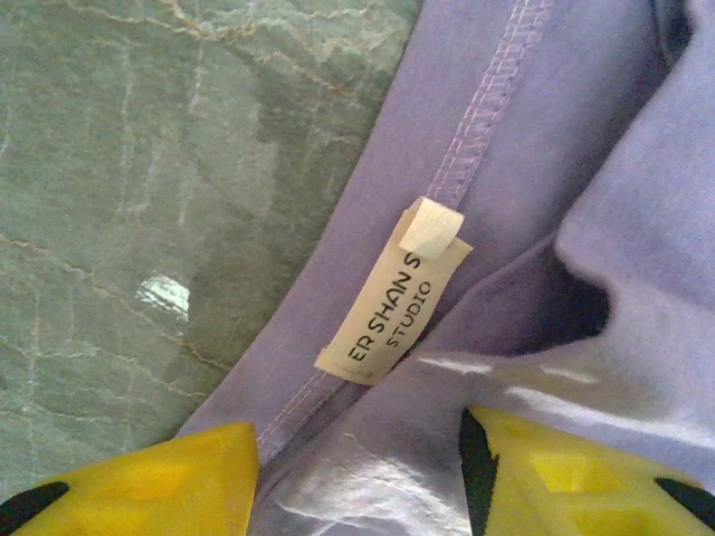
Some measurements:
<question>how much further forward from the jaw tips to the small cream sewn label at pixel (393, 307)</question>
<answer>1.0 cm.</answer>
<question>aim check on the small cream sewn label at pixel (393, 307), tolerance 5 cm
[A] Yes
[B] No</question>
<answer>[A] Yes</answer>
